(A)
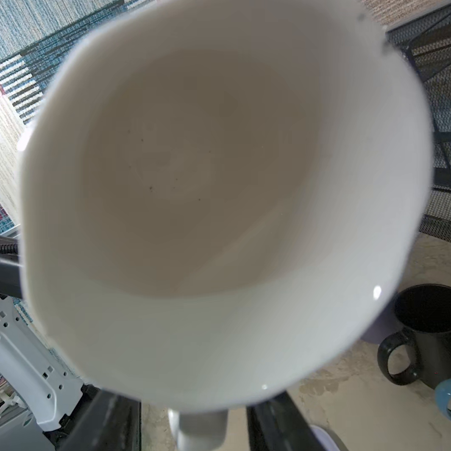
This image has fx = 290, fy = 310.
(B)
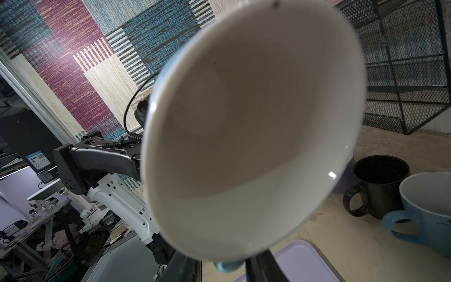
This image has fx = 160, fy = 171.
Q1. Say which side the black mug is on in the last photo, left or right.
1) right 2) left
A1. 1

